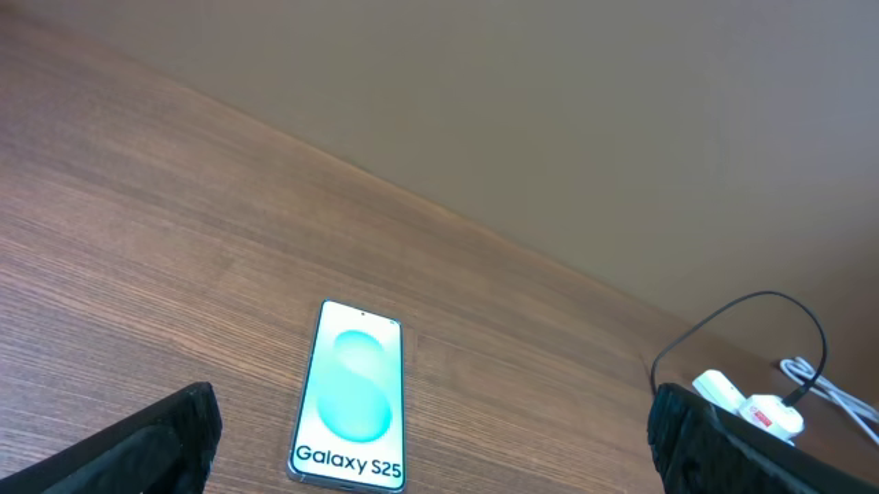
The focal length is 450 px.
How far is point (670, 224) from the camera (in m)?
0.654
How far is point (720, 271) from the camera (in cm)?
69.8
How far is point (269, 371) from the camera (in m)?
0.290
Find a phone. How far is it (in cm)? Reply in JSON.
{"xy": [349, 434], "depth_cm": 27.1}
